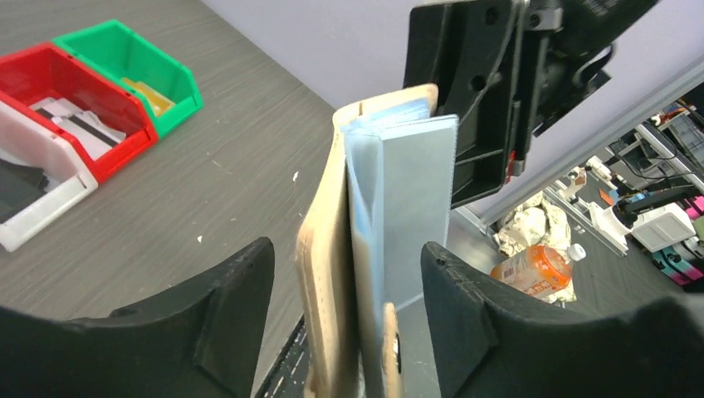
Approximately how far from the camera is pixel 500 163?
201 mm

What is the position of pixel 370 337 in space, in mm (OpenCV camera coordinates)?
(7, 51, 135)

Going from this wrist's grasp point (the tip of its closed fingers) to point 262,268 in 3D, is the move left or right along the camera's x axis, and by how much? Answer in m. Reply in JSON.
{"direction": "left", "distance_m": 0.029}

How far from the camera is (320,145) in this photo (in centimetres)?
79.8

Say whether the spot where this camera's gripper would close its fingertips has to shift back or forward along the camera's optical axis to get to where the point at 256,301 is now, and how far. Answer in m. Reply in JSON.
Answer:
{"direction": "back", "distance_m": 0.029}

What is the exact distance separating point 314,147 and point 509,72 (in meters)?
0.63

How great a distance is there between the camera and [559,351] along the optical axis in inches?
1.99

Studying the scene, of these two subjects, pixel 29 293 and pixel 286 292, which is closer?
pixel 29 293

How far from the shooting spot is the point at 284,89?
846 mm

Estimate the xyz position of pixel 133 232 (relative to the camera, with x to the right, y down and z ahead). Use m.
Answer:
(-0.297, 0.043, 0.484)

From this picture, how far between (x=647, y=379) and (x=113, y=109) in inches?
25.27

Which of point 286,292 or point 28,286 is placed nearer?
point 28,286

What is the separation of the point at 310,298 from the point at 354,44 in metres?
0.82

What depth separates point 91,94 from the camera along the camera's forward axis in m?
0.52

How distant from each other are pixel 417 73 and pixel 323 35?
2.365ft

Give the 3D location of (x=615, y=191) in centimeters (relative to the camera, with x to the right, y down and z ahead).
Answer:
(91.3, -3.5, 122.9)

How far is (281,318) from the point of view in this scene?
52.6cm

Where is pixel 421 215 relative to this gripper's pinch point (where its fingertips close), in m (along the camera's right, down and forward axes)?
(0.034, -0.011, 0.016)

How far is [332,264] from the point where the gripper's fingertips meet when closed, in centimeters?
4.0

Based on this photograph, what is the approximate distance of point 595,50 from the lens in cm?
21.8

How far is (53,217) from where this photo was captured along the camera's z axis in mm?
418

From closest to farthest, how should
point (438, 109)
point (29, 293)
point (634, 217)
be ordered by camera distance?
point (438, 109)
point (29, 293)
point (634, 217)

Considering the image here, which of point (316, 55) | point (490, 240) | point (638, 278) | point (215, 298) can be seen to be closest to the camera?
point (215, 298)

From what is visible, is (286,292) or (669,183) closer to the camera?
(286,292)

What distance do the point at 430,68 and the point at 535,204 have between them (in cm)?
89.3

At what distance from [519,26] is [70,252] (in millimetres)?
518

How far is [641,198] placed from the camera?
124.0 cm
